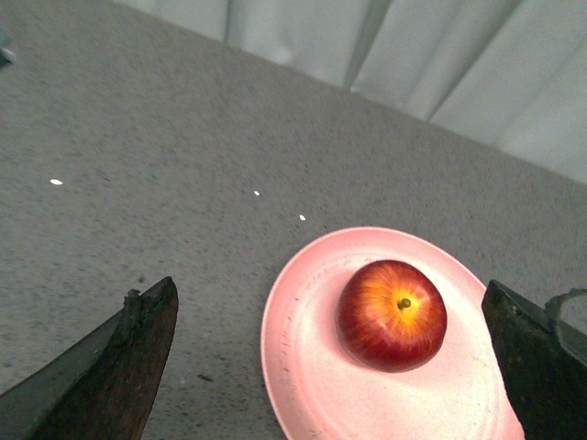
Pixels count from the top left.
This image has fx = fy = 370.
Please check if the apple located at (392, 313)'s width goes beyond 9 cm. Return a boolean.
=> false
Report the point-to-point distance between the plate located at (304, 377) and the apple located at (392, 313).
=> I get 8.4 cm.
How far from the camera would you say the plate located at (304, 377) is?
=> Roughly 27.2 cm.
